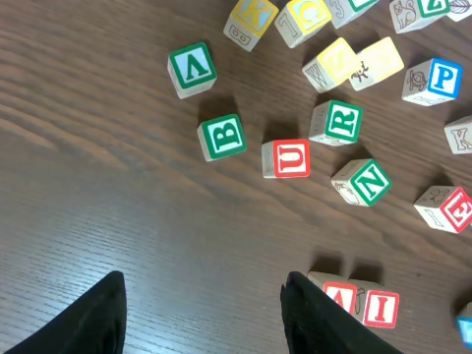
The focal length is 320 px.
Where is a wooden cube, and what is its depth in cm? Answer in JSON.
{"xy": [362, 183], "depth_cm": 26.2}
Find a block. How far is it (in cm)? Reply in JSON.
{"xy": [432, 84], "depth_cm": 27.2}
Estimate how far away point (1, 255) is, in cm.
25.5
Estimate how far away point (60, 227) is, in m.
0.26
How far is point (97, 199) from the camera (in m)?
0.27
